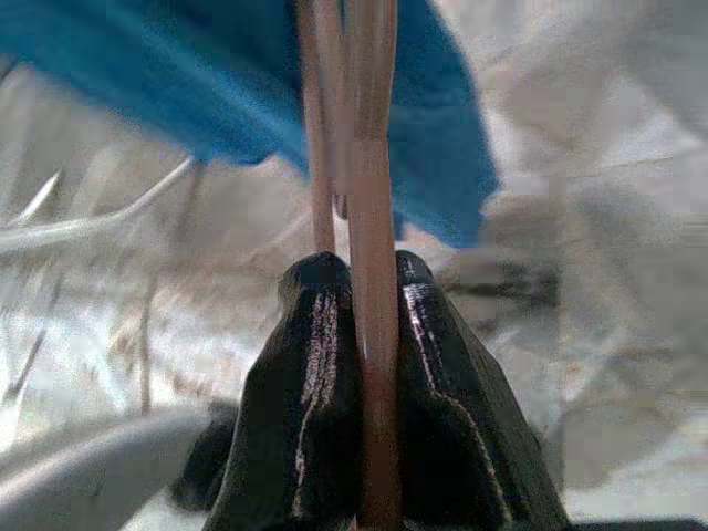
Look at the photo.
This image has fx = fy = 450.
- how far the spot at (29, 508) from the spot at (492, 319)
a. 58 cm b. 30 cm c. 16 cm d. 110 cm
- a
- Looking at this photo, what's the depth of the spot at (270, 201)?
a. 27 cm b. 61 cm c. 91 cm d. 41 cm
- c
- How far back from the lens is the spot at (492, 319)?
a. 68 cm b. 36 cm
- a
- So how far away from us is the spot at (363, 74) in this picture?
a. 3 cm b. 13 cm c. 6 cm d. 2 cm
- c
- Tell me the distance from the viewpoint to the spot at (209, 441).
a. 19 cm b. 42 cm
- b
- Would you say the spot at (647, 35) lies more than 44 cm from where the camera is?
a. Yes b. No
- a
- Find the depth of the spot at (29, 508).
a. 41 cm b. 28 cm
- b
